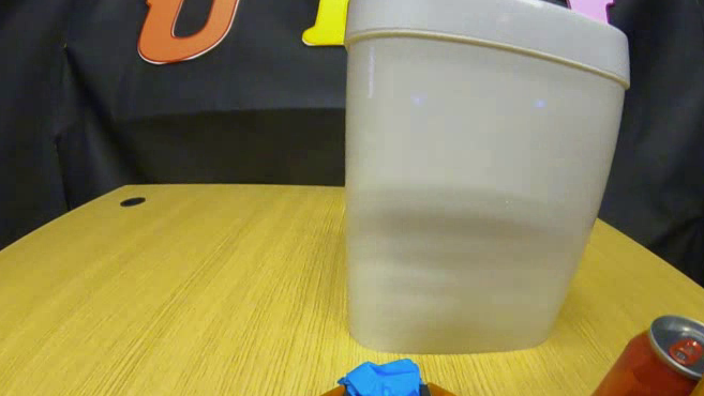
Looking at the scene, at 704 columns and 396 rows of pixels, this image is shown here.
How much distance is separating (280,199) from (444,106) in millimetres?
481

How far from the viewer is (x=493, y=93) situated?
17.6 centimetres

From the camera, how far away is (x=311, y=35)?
0.688 m

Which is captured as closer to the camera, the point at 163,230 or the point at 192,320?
the point at 192,320

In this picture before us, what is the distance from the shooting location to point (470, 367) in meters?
0.214

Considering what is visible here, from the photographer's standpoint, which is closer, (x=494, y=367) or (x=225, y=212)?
(x=494, y=367)

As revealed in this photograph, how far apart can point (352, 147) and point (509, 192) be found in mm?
101

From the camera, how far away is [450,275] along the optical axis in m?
0.213

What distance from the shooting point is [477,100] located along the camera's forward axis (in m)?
0.178

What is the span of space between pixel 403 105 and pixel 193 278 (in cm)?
29.2

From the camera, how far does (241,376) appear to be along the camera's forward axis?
0.201 m

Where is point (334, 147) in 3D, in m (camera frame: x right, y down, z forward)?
(-0.038, -0.127, 0.742)

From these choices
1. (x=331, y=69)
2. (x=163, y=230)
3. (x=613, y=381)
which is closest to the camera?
(x=613, y=381)

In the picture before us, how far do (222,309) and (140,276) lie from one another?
0.436 ft

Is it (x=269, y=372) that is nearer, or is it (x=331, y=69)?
(x=269, y=372)

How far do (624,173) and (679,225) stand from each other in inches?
11.10

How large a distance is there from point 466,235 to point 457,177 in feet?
0.144

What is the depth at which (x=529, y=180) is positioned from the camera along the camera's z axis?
18.9cm

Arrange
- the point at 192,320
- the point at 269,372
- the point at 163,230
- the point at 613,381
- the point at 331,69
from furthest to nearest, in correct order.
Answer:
the point at 331,69 → the point at 163,230 → the point at 192,320 → the point at 269,372 → the point at 613,381

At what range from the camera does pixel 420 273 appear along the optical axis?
0.705ft

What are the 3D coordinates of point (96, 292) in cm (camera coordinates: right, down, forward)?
(-28.6, 10.0, 28.7)

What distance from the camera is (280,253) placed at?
0.407 metres

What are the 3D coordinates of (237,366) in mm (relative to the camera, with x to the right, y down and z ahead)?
(-88, 134, 211)
